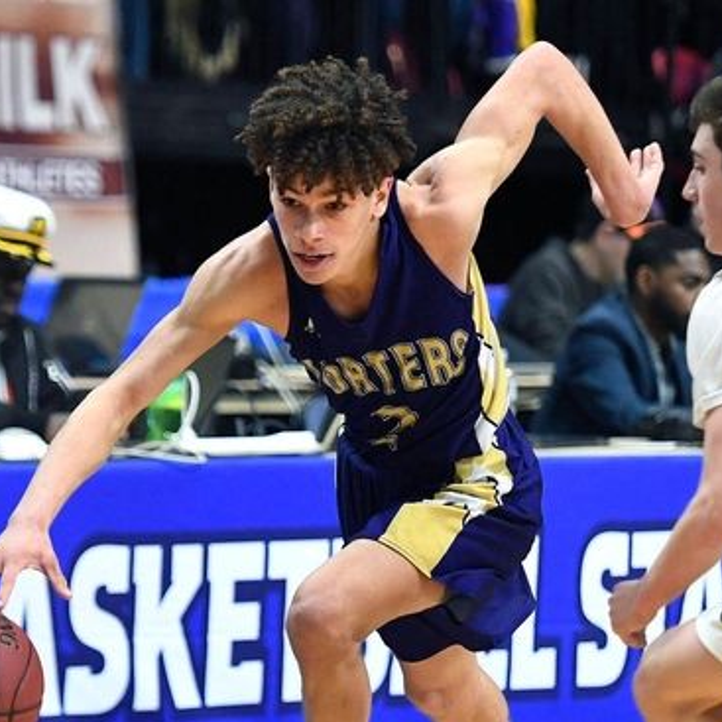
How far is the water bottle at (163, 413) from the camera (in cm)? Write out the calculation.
Endpoints: (178, 377), (164, 442)
Actual size ≈ 19.9 cm
Size in the image = √((178 - 164)² + (442 - 377)²) = 66 px
Focal length ≈ 4370 px
Depth = focal length · actual size / size in the image = 4370 · 19.9 / 66 = 1317.6 cm
